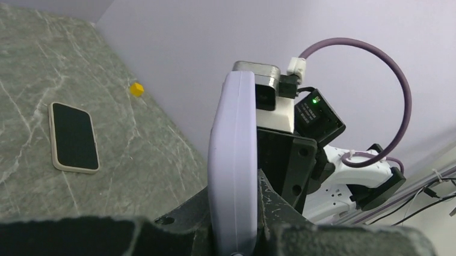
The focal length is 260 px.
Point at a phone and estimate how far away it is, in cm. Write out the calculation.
Position in the image: (75, 158)
Opposite edges: (50, 139), (94, 136)
Size in the image = sqrt((94 - 50)^2 + (139 - 136)^2) = 44 px
Physical size ≈ 7.8 cm
Depth = focal length * physical size / size in the image = 260 * 7.8 / 44 = 46.1 cm
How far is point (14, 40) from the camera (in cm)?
51.7
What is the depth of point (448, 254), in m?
1.02
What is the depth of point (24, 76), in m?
0.49
